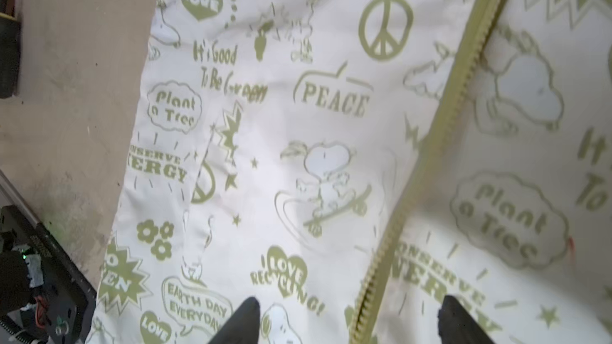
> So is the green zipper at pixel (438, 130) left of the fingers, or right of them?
right
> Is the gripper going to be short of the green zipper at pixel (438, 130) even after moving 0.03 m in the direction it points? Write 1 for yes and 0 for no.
1
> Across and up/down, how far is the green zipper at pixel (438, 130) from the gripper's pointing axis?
right by 0.045 m, up by 0.034 m
